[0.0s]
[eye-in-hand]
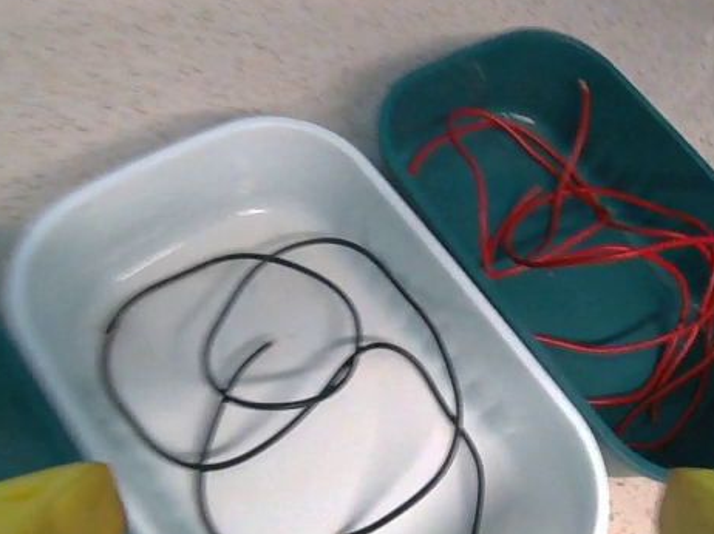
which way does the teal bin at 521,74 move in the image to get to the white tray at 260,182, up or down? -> down
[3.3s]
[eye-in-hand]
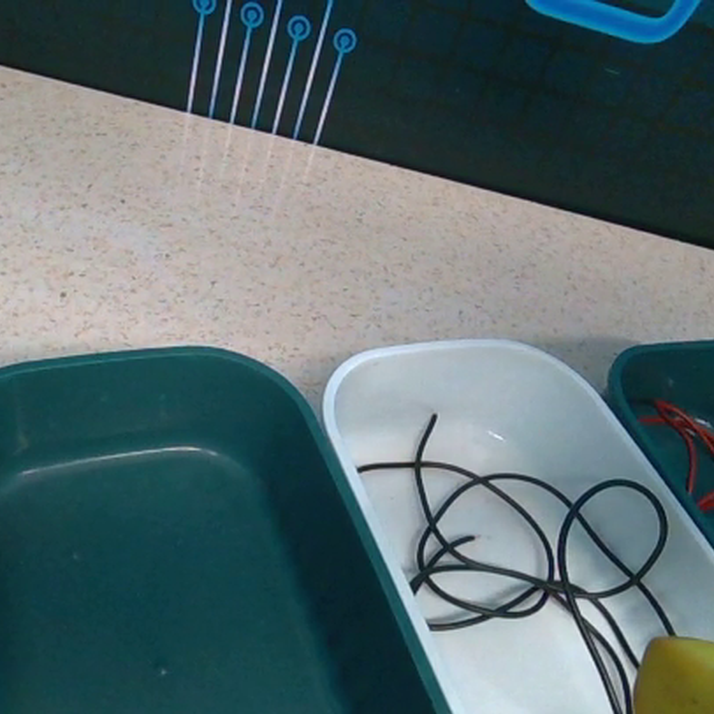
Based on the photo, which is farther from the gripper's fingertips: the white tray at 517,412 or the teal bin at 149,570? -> white tray
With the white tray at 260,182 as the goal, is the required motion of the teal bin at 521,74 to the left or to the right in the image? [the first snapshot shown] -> left
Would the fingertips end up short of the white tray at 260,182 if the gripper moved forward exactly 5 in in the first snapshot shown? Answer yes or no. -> Yes
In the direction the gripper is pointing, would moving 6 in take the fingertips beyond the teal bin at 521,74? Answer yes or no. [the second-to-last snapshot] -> No
